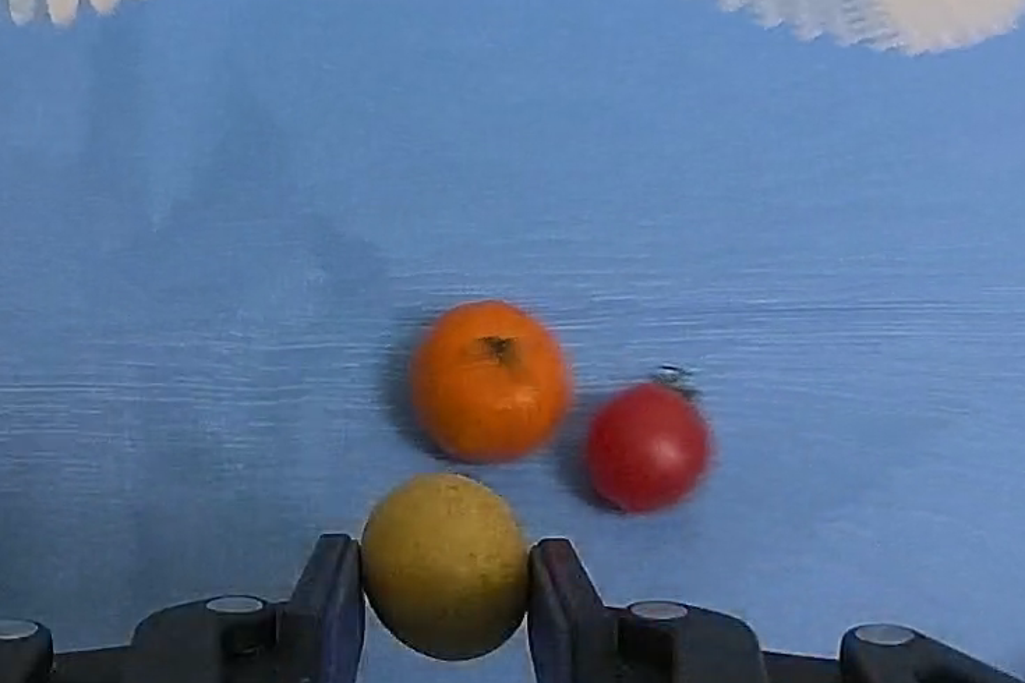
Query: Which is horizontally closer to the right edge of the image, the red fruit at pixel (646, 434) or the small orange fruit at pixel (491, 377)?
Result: the red fruit
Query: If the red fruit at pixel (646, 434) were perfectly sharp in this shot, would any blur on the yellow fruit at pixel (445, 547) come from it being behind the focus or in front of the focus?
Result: in front of the focus
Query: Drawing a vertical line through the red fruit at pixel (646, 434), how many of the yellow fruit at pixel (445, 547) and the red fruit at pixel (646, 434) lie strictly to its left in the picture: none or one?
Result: one
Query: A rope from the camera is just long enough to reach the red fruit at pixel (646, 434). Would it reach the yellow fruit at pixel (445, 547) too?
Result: yes
